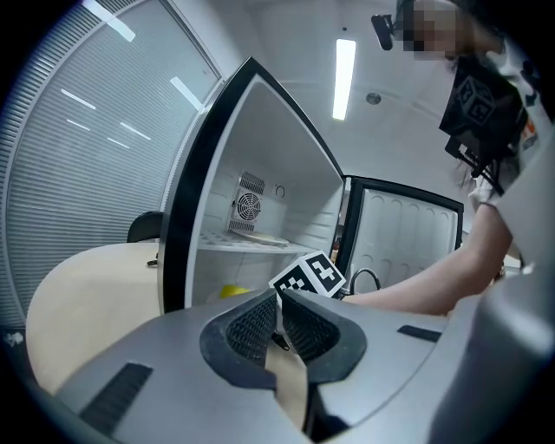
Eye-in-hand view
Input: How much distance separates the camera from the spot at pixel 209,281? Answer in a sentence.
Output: The camera is 0.323 m from the spot at pixel 209,281.
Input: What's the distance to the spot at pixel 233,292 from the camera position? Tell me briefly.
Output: 0.269 m or so.
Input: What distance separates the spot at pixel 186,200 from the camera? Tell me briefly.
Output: Somewhere near 0.101 m.
